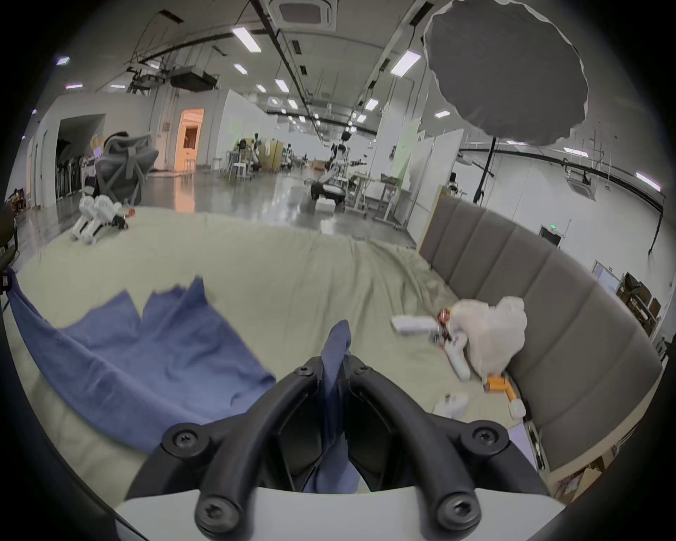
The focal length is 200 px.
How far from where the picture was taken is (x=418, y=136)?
3.11 meters

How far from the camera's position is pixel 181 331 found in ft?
0.95

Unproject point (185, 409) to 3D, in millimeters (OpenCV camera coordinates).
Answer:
(-224, 202, 189)

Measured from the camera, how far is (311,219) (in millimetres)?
2744

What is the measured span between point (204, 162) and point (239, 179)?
2.03m

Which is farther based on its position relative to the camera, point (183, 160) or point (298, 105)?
point (298, 105)

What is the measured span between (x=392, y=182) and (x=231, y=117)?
554.6 cm

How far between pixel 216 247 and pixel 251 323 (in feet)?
1.21

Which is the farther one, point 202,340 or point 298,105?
point 298,105

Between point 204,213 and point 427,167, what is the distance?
122.94 inches

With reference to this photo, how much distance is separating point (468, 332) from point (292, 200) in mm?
3665

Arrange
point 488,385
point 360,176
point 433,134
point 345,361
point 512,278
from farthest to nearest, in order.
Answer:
point 433,134 > point 360,176 > point 512,278 > point 488,385 > point 345,361

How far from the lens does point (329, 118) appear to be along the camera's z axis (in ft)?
18.87

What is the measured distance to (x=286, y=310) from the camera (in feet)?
1.45

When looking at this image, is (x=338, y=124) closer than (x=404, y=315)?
No

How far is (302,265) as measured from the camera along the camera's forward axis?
0.63 metres

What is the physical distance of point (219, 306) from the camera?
1.276 ft

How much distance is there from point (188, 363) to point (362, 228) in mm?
2871

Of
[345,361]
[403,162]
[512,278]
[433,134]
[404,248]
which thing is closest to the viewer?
[345,361]

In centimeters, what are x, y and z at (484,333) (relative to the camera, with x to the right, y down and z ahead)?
(32.4, 13.8, 35.4)

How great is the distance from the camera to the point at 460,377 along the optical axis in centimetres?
35.9

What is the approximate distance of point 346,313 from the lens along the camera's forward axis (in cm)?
47.5

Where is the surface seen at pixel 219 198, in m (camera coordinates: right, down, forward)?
(-2.067, -1.269, 2.936)
